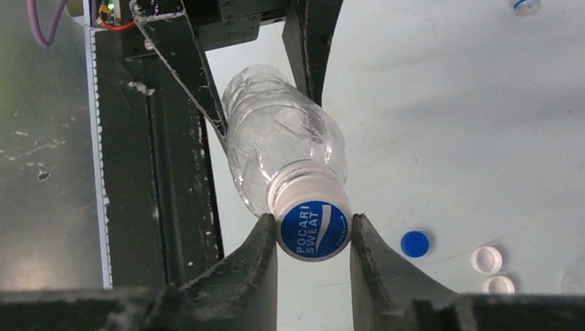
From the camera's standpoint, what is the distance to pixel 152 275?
43.0cm

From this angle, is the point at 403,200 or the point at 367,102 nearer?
the point at 403,200

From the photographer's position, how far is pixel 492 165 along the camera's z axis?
0.449m

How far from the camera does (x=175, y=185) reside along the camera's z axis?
0.454 m

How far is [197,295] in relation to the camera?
0.074 meters

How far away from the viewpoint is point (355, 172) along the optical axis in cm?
45.3

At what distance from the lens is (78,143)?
46.9 cm

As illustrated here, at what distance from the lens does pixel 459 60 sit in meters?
0.482

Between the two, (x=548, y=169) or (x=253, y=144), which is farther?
(x=548, y=169)

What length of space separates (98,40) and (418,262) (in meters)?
0.477

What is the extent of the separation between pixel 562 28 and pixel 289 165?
52.5 centimetres

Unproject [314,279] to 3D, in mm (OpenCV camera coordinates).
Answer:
(25, 129, 427)

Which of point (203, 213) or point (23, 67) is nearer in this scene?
point (203, 213)

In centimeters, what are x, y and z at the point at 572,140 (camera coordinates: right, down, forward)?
(35.1, -3.1, 45.3)

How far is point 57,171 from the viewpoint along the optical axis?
46.2cm

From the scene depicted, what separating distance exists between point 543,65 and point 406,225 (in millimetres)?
283

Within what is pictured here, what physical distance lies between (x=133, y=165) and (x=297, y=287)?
23.8cm

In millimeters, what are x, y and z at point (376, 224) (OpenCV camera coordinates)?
(98, 68, 439)

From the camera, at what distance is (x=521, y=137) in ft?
1.496

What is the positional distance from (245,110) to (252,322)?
14.0 centimetres

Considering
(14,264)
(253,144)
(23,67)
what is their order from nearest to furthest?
(253,144), (14,264), (23,67)

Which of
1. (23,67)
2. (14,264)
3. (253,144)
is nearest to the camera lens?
(253,144)

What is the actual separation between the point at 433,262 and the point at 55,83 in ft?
1.653
